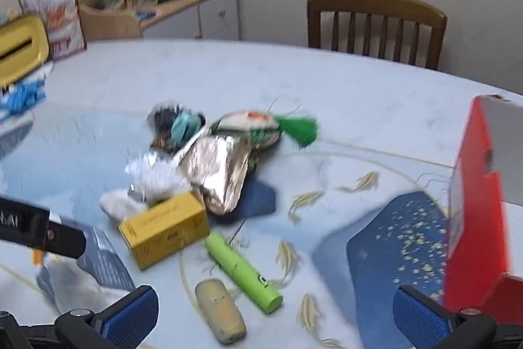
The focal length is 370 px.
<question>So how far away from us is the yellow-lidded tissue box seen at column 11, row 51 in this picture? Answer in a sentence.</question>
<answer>The distance between the lens and the yellow-lidded tissue box seen at column 11, row 51 is 601 millimeters.</answer>
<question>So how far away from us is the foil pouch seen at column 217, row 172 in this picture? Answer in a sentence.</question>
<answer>The distance between the lens and the foil pouch seen at column 217, row 172 is 340 millimeters.</answer>
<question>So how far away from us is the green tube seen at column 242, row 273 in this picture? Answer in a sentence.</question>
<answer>The distance between the lens and the green tube seen at column 242, row 273 is 271 millimeters.</answer>
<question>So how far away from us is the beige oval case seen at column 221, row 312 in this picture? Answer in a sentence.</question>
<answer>The distance between the lens and the beige oval case seen at column 221, row 312 is 245 millimeters.</answer>
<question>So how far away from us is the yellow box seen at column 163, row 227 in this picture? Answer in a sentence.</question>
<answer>The distance between the lens and the yellow box seen at column 163, row 227 is 285 millimeters.</answer>
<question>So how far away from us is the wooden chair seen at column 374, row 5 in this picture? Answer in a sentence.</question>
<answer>The distance between the lens and the wooden chair seen at column 374, row 5 is 1027 millimeters.</answer>
